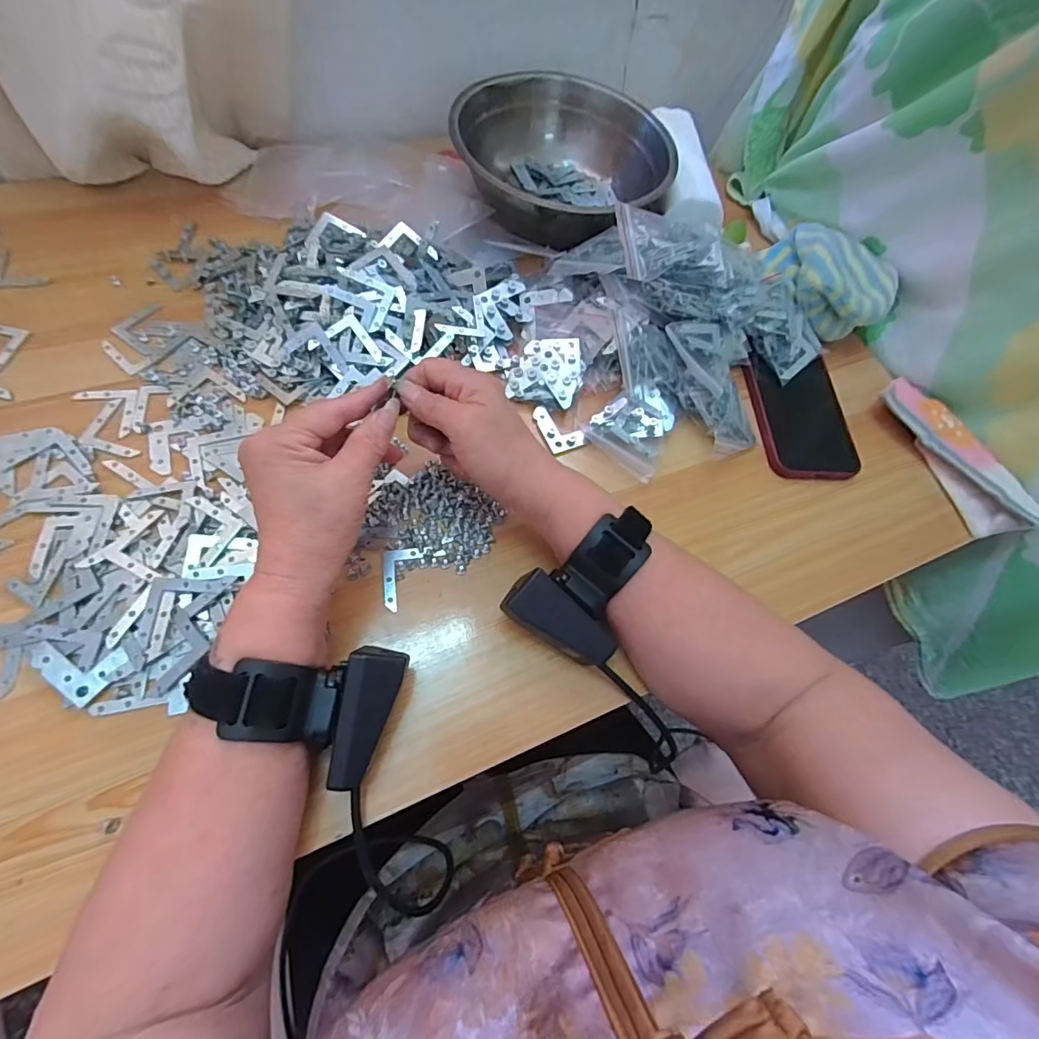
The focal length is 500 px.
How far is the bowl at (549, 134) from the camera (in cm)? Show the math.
Edge pixels: (459, 157), (678, 159)
Real size ≈ 21.5 cm
Size in pixels = √((678 − 459)² + (159 − 157)²) = 219 px
Distance from the camera = focal length × real size ÷ size in pixels = 500 × 21.5 ÷ 219 = 49.1 cm
